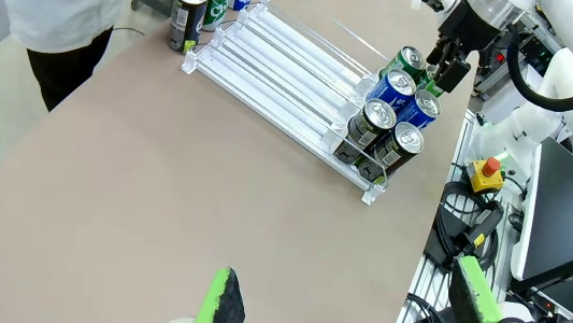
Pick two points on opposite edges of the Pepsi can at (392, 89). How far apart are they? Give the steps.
True size ~ 5.1 cm
Edges: (380, 80), (406, 100)
Size in pixels = sqrt((406 - 380)**2 + (100 - 80)**2) = 33 px
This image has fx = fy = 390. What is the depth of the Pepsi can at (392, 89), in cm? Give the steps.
Depth = focal length * true size / size in pixels = 390 * 5.1 / 33 = 60.3 cm
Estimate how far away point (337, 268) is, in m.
0.551
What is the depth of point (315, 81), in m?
0.694
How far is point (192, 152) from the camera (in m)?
0.538
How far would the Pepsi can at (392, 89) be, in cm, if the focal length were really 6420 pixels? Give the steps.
Depth = focal length * true size / size in pixels = 6420 * 5.1 / 33 = 992.2 cm
